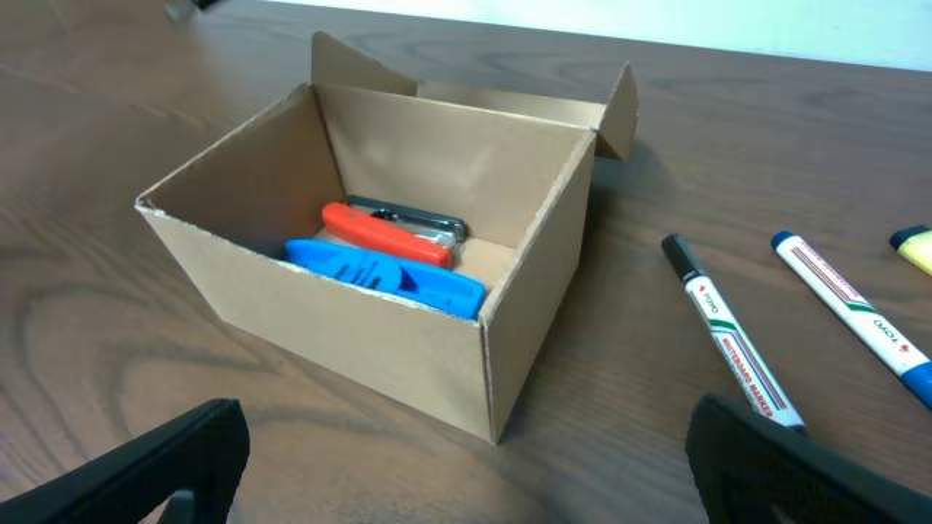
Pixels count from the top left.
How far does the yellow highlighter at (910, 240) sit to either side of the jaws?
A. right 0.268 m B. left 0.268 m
A
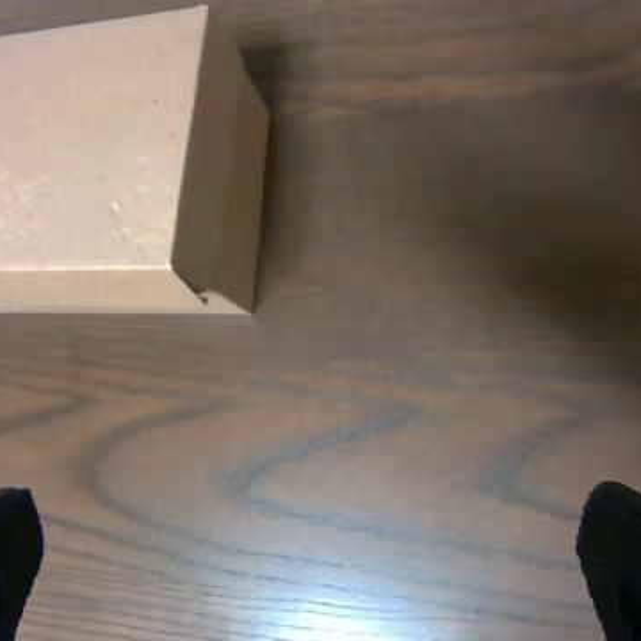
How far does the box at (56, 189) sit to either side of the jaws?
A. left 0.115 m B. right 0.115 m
A
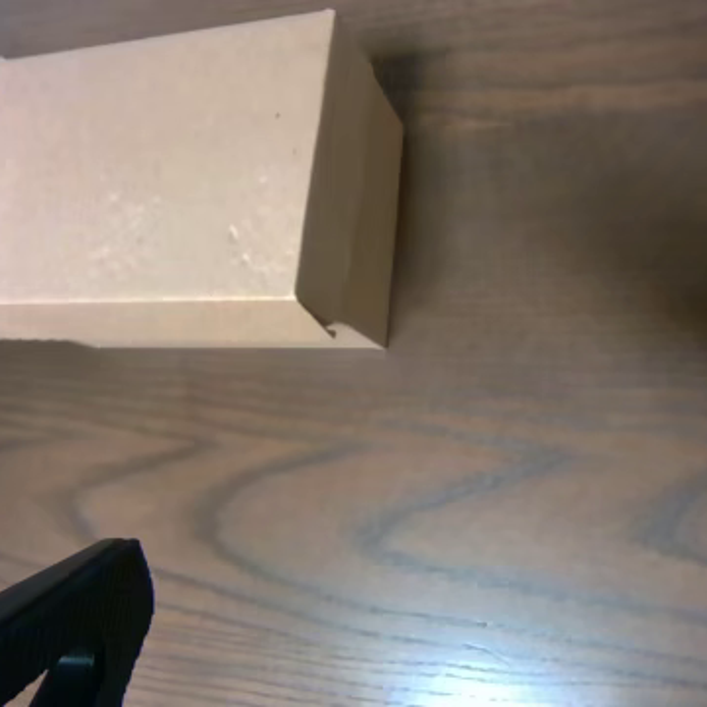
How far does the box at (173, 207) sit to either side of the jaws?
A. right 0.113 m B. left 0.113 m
B
